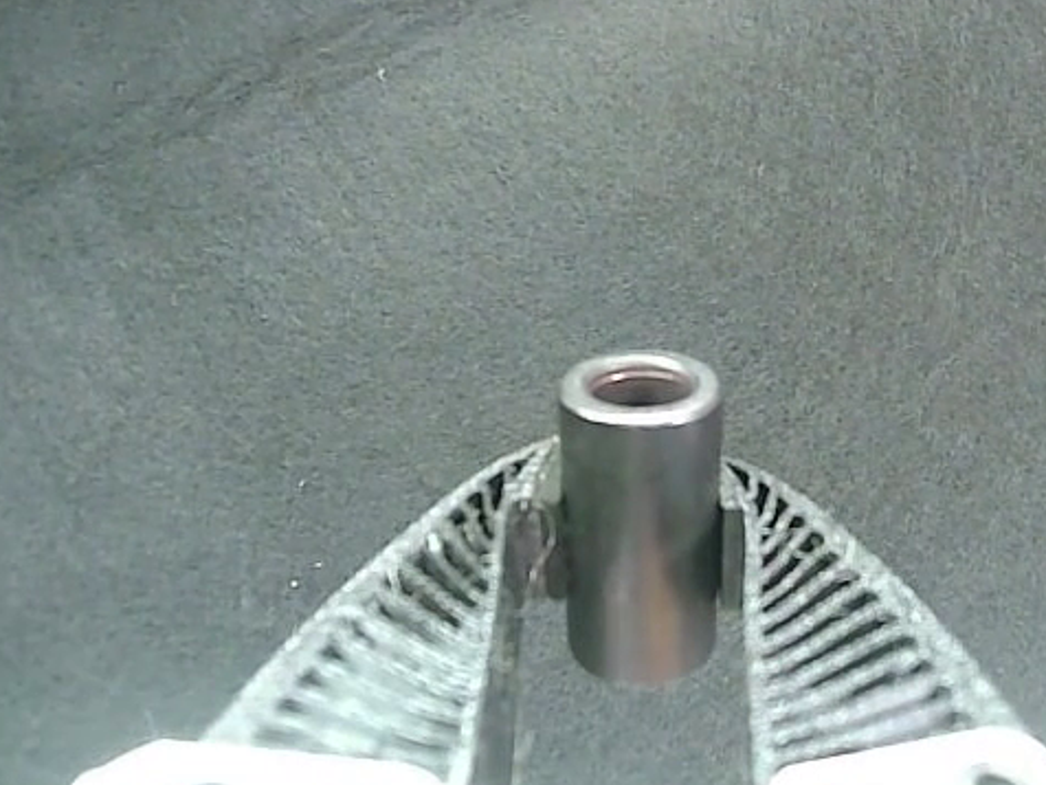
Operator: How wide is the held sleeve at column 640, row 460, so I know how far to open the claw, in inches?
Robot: Roughly 0.7 in
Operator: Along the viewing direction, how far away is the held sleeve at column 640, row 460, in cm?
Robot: Roughly 11.6 cm
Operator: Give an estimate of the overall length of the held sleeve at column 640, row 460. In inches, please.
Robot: Roughly 1.6 in
